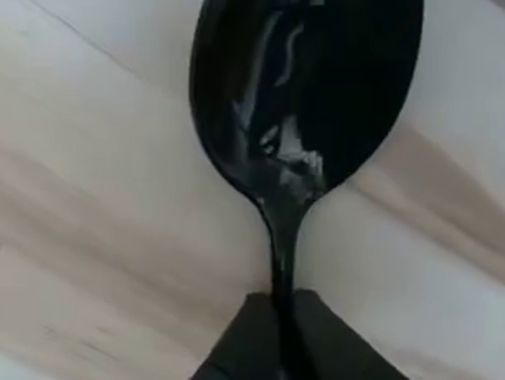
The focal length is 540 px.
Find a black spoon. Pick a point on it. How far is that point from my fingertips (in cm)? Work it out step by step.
Where the fingertips would meet: at (268, 319), depth ≈ 10.9 cm
Black spoon: at (312, 15), depth ≈ 8.6 cm
Ahead = object depth - fingertip depth = 8.6 - 10.9 = -2.3 cm
Right of the fingertips ≈ 0.5 cm
Down from the fingertips ≈ -5.2 cm
Straight-line distance = sqrt(ahead^2 + right^2 + down^2) = sqrt((-2.3)^2 + 0.5^2 + (-5.2)^2) = 5.7 cm
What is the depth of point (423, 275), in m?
0.10
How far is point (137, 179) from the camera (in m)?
0.10
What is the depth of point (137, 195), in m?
0.10
